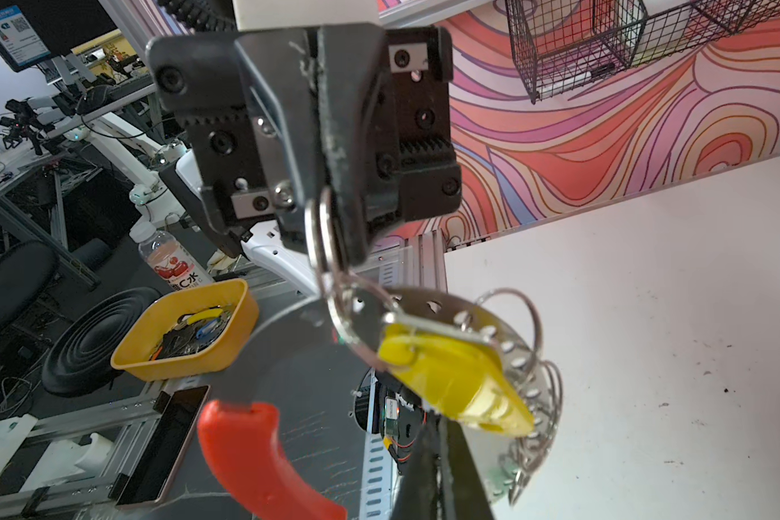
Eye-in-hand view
Edge to edge, how wide is the yellow tray at pixel 228,293?
The width of the yellow tray at pixel 228,293 is 0.263 m.

Find the distance between the yellow tray at pixel 228,293 and the camera.
In this image, the depth of the yellow tray at pixel 228,293 is roughly 0.741 m.

From where this photo was taken, how far away is the bottle at pixel 165,255?
From where the picture was taken, the bottle at pixel 165,255 is about 0.755 m away.

